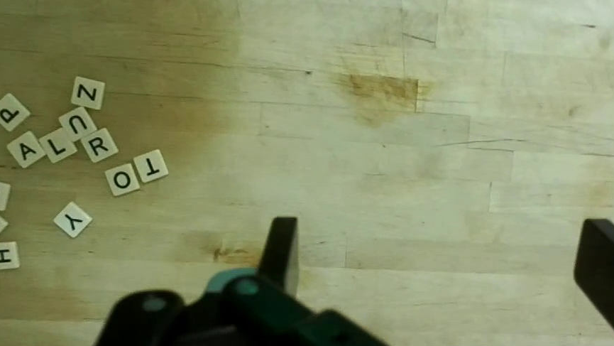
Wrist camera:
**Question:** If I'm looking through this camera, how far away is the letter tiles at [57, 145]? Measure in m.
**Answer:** 0.364

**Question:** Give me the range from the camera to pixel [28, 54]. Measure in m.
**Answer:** 0.361

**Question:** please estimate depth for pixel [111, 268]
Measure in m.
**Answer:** 0.378

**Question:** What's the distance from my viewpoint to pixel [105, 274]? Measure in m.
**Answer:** 0.378

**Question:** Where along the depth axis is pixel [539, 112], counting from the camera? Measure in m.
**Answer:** 0.372

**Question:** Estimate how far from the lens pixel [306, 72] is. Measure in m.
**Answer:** 0.365

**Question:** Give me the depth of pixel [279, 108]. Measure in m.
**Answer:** 0.368

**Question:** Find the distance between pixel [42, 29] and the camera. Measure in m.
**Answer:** 0.360

